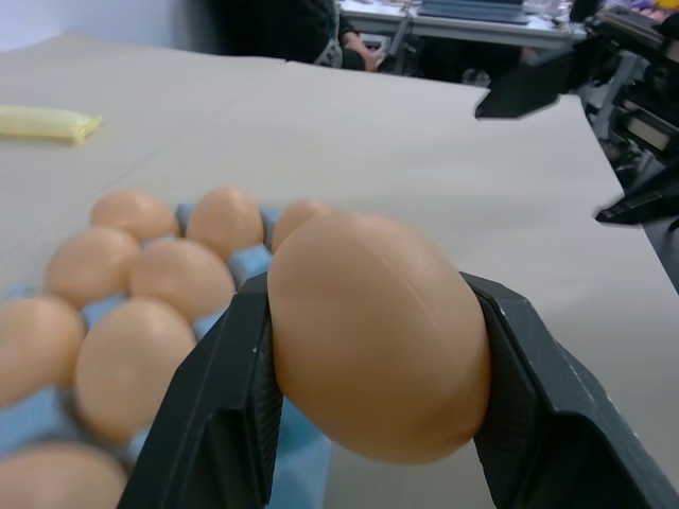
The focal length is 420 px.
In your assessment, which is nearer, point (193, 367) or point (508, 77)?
point (193, 367)

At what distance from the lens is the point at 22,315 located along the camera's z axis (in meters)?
0.15

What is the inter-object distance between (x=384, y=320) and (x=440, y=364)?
0.44 inches

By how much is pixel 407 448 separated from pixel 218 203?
178 millimetres

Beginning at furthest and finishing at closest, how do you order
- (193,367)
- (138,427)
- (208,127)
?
(208,127) → (138,427) → (193,367)

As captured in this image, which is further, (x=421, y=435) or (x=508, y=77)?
(x=508, y=77)

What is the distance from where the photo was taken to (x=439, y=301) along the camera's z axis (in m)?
0.07

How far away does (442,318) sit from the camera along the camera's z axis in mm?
69

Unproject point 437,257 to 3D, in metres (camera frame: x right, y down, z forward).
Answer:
(0.018, 0.001, 0.078)

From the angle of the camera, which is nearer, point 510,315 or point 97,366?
point 510,315

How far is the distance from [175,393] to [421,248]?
0.154 feet

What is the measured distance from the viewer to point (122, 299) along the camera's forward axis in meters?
0.17

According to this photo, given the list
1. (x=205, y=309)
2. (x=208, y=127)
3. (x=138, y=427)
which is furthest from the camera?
(x=208, y=127)

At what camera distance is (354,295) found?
0.07m

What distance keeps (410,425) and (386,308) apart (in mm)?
19

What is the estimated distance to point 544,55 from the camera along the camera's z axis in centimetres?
19.9

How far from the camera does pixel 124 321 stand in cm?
14.6

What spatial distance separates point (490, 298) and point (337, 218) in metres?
0.03

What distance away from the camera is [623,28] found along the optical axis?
0.19m

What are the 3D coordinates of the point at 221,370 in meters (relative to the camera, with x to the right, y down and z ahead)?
(-0.018, 0.017, 0.062)

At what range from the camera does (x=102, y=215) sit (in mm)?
212

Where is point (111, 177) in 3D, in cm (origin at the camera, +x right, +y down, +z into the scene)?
(-18.8, -6.4, 34.5)

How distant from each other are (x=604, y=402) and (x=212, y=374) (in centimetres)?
5.7
